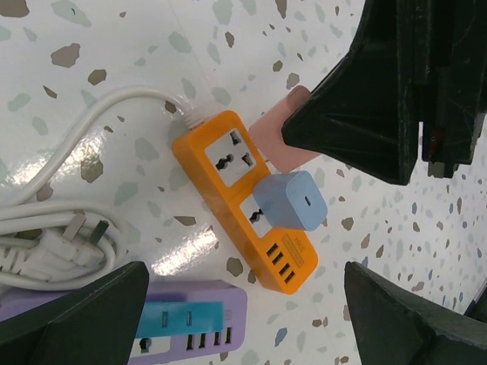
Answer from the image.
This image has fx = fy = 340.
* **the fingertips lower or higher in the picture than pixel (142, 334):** higher
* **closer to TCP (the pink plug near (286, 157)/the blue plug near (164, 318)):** blue plug
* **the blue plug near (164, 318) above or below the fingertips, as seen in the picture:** below
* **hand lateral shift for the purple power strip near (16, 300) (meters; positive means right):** -0.124
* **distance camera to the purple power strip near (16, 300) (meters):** 0.180
